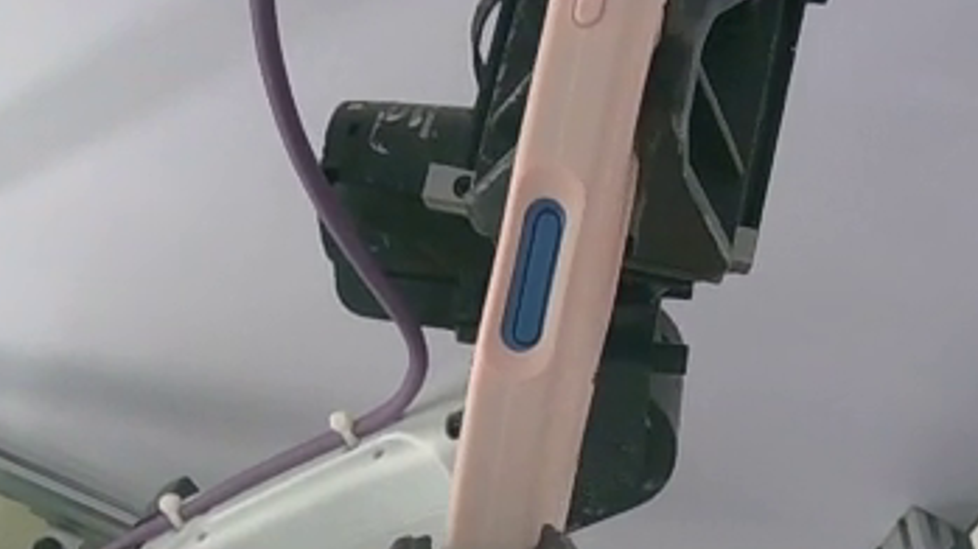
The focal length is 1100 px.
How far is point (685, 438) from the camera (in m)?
0.769
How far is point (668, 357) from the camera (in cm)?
35.2
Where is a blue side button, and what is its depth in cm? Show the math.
Pixel: (545, 222)
Endpoints: (518, 347), (550, 199)
Apparent size = sqrt((550 - 518)^2 + (347 - 199)^2) = 151 px
Physical size ≈ 1.9 cm
Distance = focal length * physical size / apparent size = 1100 * 1.9 / 151 = 13.8 cm
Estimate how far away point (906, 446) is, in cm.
74.0
